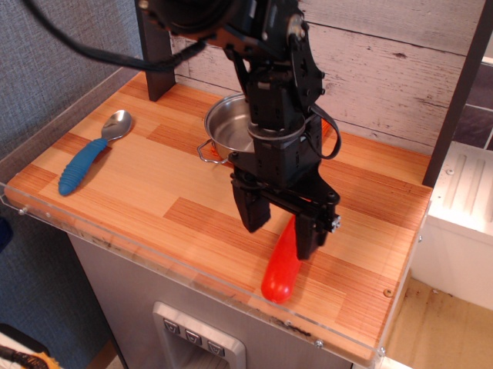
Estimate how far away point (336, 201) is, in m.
0.32
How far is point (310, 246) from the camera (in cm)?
34.6
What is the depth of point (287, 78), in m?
0.29
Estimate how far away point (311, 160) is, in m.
0.35
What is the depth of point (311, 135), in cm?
33.5
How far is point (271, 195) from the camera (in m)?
0.36
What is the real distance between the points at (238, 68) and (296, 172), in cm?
8.7
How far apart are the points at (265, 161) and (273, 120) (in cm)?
3.7
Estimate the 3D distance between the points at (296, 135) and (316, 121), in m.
0.03
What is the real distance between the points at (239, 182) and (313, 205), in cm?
6.6
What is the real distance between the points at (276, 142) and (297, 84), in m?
0.04
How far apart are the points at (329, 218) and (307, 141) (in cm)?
5.7
